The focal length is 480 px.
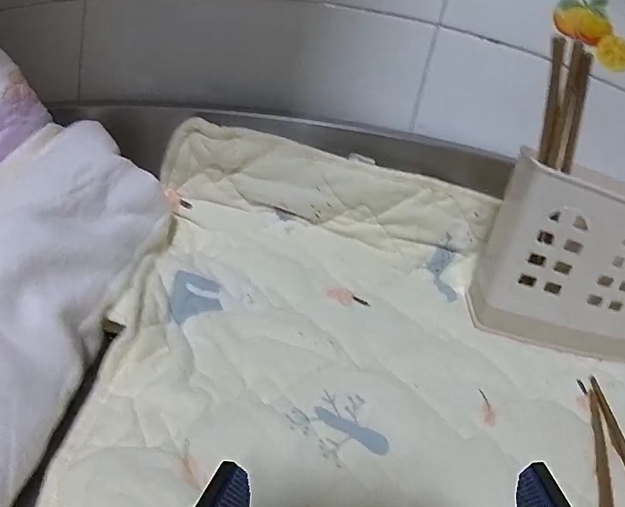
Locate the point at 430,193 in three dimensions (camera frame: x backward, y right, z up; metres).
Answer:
(-0.415, 0.103, 0.055)

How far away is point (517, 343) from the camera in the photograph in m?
0.355

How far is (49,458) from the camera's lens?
0.702ft

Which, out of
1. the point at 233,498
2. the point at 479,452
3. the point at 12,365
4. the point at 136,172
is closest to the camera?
the point at 233,498

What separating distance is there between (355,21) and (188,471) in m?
0.374

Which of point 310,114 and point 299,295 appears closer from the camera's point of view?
point 299,295

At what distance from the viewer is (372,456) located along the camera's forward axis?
0.242m

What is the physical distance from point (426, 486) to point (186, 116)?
1.171ft

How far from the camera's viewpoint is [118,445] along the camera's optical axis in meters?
0.226

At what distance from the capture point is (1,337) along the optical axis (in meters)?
0.215

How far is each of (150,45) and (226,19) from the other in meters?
0.075

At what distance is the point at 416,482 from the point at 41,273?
245 mm

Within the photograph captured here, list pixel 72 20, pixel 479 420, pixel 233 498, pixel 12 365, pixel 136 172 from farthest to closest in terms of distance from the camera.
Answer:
pixel 72 20 → pixel 136 172 → pixel 479 420 → pixel 12 365 → pixel 233 498

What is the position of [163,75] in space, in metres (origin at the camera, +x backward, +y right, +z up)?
(-0.422, -0.145, 0.174)

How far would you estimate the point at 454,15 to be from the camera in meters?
0.384

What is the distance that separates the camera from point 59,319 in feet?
0.812

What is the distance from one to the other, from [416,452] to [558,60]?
0.252 meters

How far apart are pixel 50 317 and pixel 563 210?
1.114ft

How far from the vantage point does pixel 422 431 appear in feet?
0.864

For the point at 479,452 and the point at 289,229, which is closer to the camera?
the point at 479,452

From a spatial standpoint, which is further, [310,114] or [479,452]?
[310,114]

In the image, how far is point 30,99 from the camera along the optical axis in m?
0.352

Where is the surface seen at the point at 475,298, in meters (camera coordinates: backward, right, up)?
(-0.384, 0.136, -0.036)
